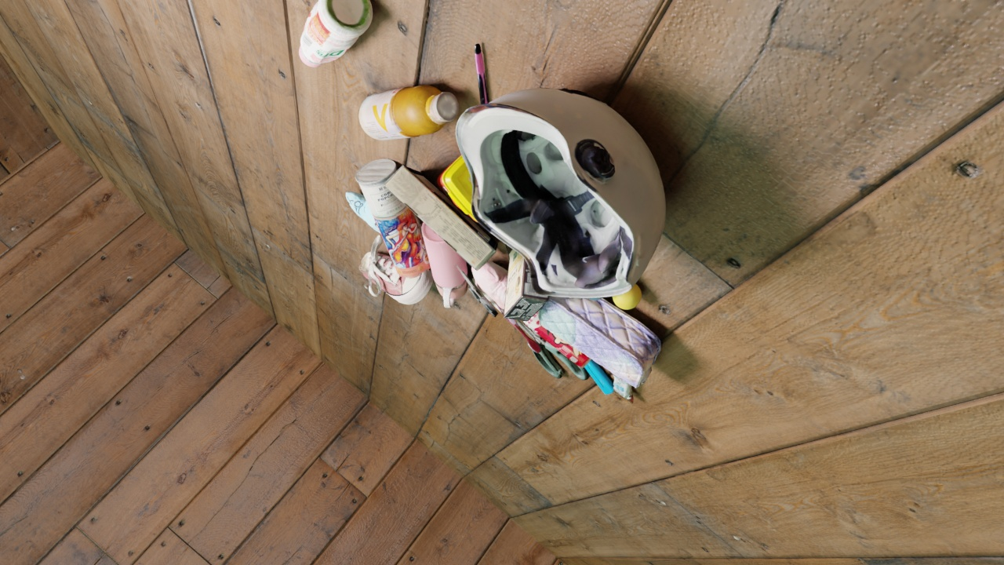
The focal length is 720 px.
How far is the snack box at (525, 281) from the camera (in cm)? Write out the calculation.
Edge pixels: (520, 253), (514, 320)
Physical span across the line of sight ≈ 10.2 cm
Span in the image = sqrt((520 - 514)^2 + (320 - 253)^2) = 67 px
Depth = focal length * physical span / span in the image = 720 * 10.2 / 67 = 109.6 cm
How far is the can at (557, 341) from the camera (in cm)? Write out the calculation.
Edge pixels: (530, 318), (584, 366)
Physical span across the line of sight ≈ 12.3 cm
Span in the image = sqrt((584 - 530)^2 + (366 - 318)^2) = 72 px
Depth = focal length * physical span / span in the image = 720 * 12.3 / 72 = 123.0 cm
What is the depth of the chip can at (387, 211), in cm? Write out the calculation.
Edge pixels: (372, 161), (421, 273)
Physical span across the line of sight ≈ 21.6 cm
Span in the image = sqrt((421 - 372)^2 + (273 - 161)^2) = 122 px
Depth = focal length * physical span / span in the image = 720 * 21.6 / 122 = 127.5 cm
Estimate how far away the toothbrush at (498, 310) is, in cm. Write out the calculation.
Edge pixels: (468, 284), (541, 353)
Physical span across the line of sight ≈ 18.8 cm
Span in the image = sqrt((541 - 468)^2 + (353 - 284)^2) = 100 px
Depth = focal length * physical span / span in the image = 720 * 18.8 / 100 = 135.4 cm
